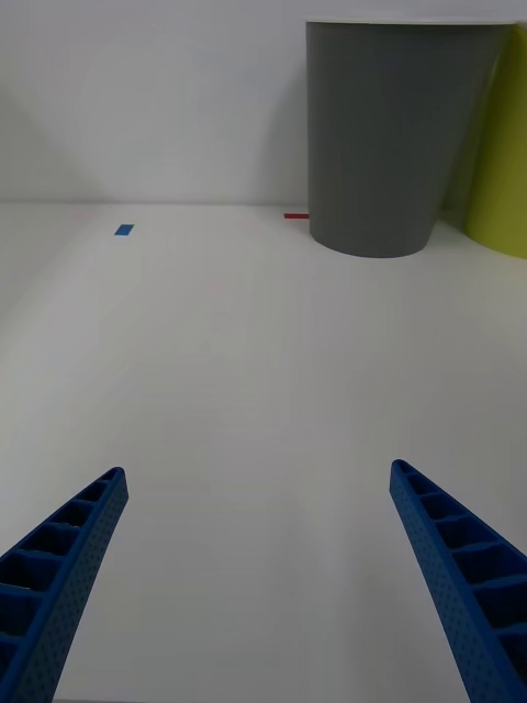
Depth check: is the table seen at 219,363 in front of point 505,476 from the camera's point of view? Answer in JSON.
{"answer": false}
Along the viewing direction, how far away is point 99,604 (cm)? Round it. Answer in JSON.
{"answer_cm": 21}
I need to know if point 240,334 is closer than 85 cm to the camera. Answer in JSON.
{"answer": true}
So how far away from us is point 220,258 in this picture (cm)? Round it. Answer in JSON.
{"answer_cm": 52}
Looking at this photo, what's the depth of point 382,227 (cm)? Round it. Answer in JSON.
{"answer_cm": 49}
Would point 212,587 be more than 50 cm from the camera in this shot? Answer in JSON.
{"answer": false}
